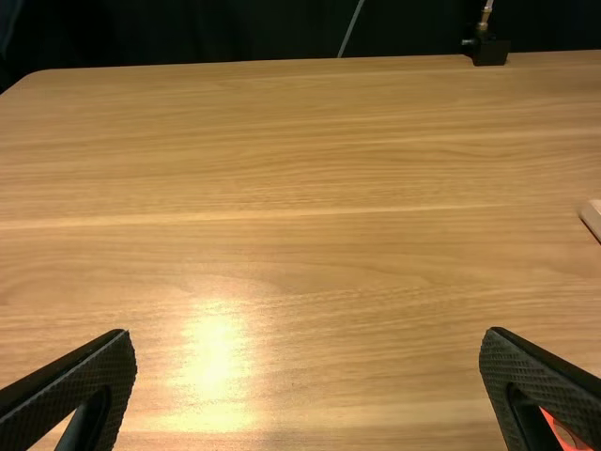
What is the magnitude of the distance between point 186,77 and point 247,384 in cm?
46.1

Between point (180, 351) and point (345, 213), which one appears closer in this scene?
point (180, 351)

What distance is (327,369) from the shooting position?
0.21 metres

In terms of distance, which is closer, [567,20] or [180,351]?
[180,351]

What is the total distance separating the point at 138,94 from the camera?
48.9cm

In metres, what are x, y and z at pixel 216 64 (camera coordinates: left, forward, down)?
(0.134, 0.562, -0.245)

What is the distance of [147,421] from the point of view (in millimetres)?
194

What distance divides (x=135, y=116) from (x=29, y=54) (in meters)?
0.32

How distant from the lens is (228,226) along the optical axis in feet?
0.99

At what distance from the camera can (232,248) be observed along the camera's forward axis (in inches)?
11.19

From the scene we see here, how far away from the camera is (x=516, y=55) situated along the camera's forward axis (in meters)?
0.56

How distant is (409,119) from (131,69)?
0.42m

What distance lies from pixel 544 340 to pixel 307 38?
0.63m

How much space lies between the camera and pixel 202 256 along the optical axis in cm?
27.8

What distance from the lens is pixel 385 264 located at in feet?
0.88

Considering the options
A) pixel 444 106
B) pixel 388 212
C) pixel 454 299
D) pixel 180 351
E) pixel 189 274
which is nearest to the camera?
pixel 180 351

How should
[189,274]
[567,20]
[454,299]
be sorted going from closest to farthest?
[454,299], [189,274], [567,20]

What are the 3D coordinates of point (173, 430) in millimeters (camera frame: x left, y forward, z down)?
(68, 191, 109)

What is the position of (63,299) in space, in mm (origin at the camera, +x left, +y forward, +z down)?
(167, 253, 53)

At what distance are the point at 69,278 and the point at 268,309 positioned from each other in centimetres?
15.1

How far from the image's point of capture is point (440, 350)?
8.64 inches

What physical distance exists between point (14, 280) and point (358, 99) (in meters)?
0.40

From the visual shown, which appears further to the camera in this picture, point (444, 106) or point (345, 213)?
point (444, 106)
